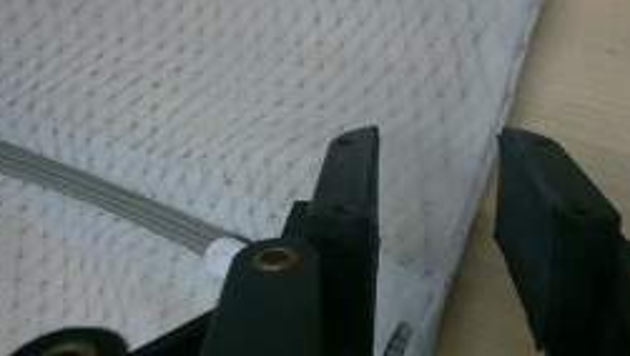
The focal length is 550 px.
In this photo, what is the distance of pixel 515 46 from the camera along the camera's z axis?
13.0 cm

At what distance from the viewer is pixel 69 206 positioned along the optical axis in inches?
6.28

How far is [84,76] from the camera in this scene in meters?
0.175

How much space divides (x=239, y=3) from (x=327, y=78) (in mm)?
42

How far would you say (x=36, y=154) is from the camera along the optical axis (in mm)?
175

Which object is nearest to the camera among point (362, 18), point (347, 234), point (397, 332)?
point (347, 234)

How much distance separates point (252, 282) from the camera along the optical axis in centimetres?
6.7

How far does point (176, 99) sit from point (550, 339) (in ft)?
0.401

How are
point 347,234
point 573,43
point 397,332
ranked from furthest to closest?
point 573,43, point 397,332, point 347,234

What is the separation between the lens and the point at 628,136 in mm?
116

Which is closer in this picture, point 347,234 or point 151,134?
point 347,234

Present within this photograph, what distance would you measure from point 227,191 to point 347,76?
41 millimetres

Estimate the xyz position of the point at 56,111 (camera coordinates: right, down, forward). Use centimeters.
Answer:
(-7.7, -2.1, 17.5)

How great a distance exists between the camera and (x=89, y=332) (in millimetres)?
66

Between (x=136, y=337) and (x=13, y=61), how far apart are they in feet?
0.349

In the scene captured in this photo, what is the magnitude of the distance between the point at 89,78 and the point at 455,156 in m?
0.118

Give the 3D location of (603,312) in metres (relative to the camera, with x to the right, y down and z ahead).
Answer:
(0.039, 0.018, 0.070)

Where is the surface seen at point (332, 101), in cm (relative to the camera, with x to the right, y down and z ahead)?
(0.5, -1.9, 13.5)

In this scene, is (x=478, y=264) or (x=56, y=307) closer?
(x=478, y=264)

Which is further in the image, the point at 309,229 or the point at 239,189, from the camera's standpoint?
the point at 239,189

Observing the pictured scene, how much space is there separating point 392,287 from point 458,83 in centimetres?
5.1

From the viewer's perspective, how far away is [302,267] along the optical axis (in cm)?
6.9

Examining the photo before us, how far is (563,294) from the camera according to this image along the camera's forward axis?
2.78 inches
